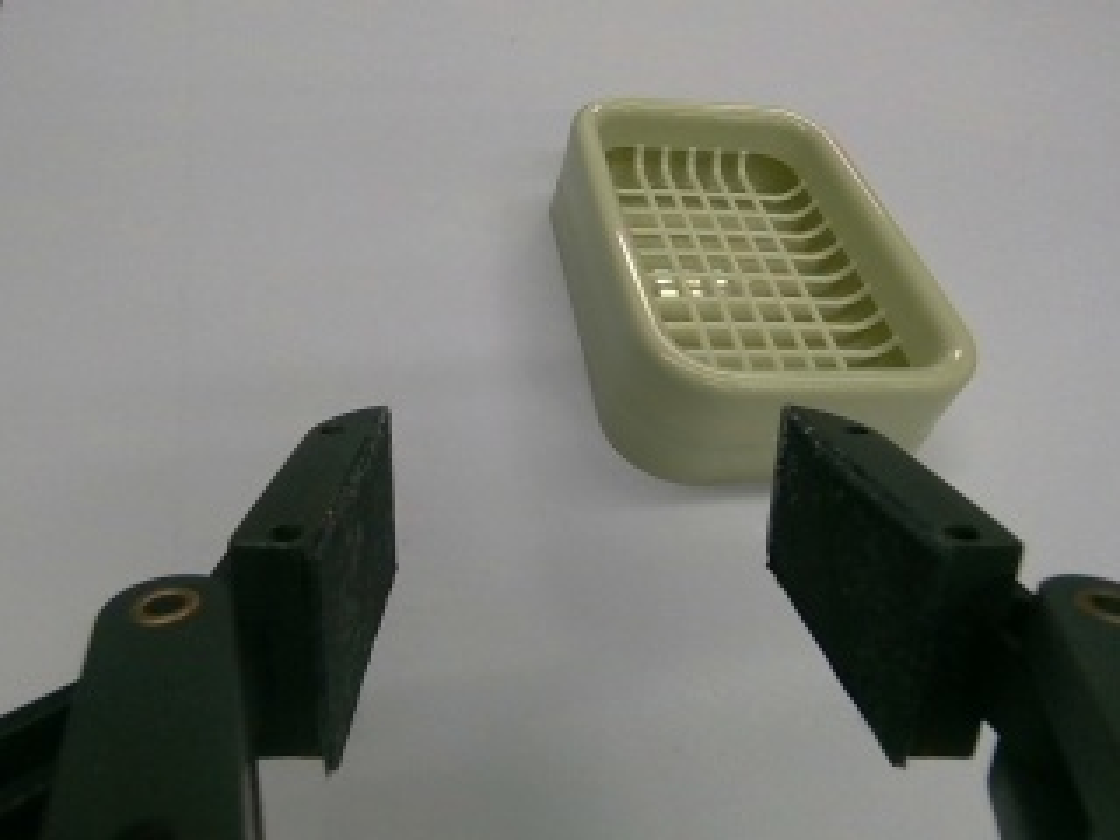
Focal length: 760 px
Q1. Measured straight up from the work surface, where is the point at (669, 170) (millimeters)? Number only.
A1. 16

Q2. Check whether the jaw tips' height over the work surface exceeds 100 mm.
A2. no

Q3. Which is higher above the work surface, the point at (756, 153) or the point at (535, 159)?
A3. point at (756, 153)

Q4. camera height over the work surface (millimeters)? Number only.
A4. 142

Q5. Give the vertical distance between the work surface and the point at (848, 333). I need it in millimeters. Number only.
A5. 16

